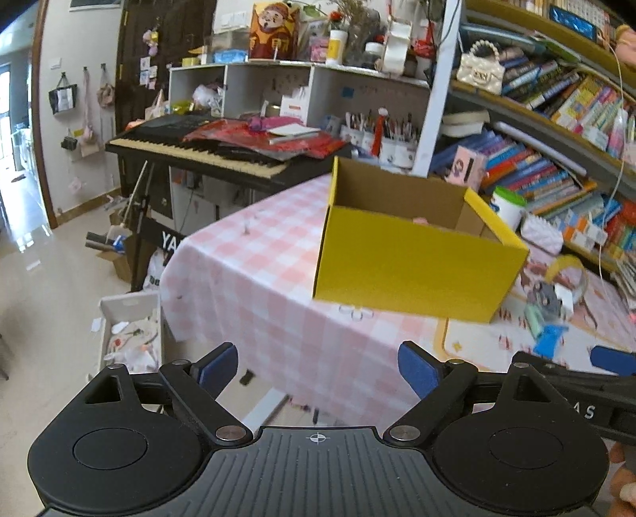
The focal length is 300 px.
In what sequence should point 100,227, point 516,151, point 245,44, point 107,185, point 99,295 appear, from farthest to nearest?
point 107,185 → point 100,227 → point 99,295 → point 245,44 → point 516,151

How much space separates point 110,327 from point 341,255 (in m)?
1.196

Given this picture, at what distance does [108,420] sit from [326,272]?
0.275 metres

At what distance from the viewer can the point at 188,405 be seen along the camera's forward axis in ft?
0.225

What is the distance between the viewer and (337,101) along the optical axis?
100.3cm

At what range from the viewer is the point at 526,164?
0.657 meters

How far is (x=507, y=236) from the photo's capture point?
1.067ft

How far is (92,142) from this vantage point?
1.603 meters

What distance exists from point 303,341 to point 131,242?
126.1cm

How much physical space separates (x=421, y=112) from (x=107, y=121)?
2320mm

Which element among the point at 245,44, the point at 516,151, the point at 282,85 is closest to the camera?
the point at 516,151

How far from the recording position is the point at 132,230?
1.236 metres

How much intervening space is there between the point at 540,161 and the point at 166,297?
3.217 ft

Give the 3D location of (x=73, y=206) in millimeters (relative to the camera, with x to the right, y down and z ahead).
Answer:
(-2002, -551, 1744)

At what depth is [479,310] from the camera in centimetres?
33.5

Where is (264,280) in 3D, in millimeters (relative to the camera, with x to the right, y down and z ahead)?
(-67, 8, 359)

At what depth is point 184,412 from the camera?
0.069 meters

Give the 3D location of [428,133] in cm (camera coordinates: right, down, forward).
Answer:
(29.0, -37.6, 68.8)

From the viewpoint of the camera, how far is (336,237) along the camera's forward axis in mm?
292

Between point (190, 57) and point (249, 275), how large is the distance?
53.01 inches

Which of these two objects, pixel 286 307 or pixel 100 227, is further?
pixel 100 227

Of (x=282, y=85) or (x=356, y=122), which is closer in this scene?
(x=356, y=122)

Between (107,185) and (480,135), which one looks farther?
(107,185)
